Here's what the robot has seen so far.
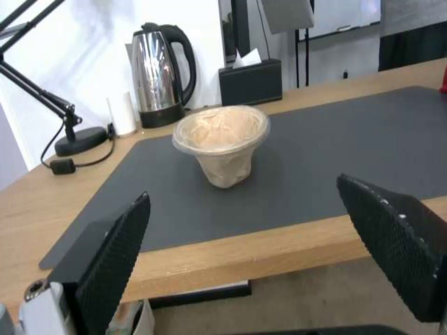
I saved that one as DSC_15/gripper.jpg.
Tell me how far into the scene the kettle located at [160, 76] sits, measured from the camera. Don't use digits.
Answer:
sixty-nine centimetres
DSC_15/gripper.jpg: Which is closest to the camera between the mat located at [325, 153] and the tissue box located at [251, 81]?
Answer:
the mat
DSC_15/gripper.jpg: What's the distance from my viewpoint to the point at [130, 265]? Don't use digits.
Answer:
ten centimetres
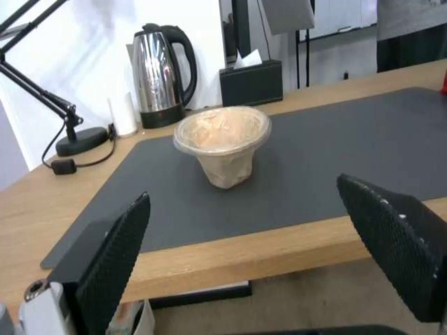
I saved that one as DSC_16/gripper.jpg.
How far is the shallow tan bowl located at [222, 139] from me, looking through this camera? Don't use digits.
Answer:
forty-three centimetres
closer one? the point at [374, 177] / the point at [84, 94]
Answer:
the point at [374, 177]
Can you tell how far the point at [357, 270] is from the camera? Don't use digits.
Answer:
one hundred twenty-eight centimetres
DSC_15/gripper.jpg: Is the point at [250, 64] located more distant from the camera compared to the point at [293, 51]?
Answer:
no
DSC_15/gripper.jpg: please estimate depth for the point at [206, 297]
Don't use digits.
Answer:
one hundred twenty-seven centimetres
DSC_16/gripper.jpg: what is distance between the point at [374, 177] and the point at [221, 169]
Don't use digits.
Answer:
twenty-one centimetres
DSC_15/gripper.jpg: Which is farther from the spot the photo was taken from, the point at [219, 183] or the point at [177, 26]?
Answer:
the point at [177, 26]
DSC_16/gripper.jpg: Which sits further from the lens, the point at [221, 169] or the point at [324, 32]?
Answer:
the point at [324, 32]
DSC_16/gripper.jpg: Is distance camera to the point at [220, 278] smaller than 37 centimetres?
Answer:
yes
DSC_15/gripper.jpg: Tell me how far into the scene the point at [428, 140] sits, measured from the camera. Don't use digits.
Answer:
thirty-five centimetres
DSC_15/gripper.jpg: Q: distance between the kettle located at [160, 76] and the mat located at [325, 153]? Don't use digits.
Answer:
fifty-two centimetres
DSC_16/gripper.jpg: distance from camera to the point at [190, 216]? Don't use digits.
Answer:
thirty-one centimetres
